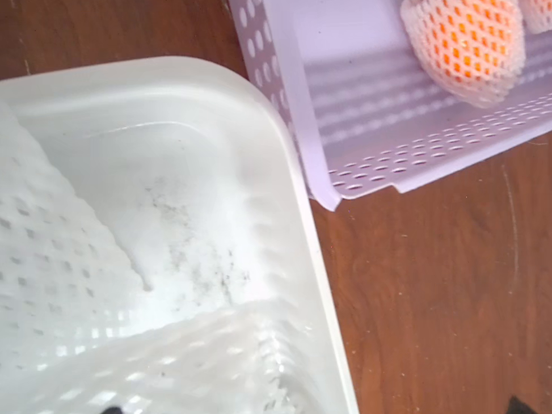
Prompt: Find the real distance, not the image one, between the white tub seen at (283, 167) and pixel (123, 24). In meters, please. Digits only.
Response: 0.112

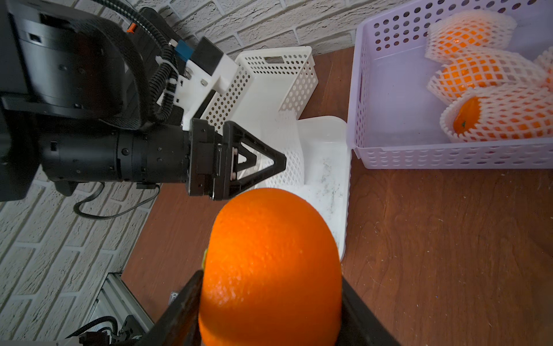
Prompt: Find the real distance, not the image one, between pixel (326, 54) and pixel (59, 185). In meters, please. Digits only.
Response: 0.532

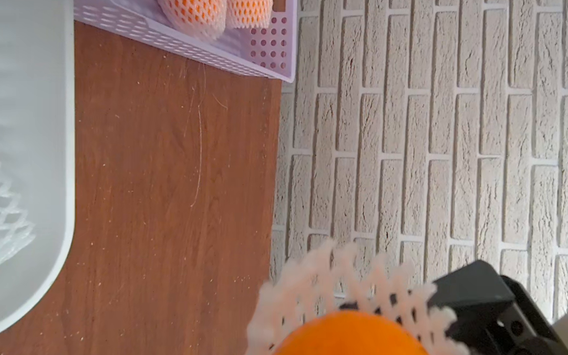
Prompt: Find the real distance, not the image one, between the purple basket seen at (277, 46) and pixel (206, 94). In meters, please. Digits only.
Response: 0.118

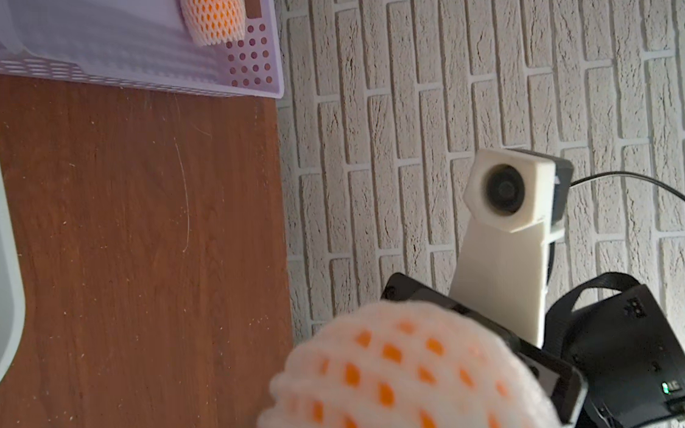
Prompt: Find the real distance, not the image one, between pixel (371, 135) and pixel (140, 127). In meters, please. Digits only.
Response: 0.374

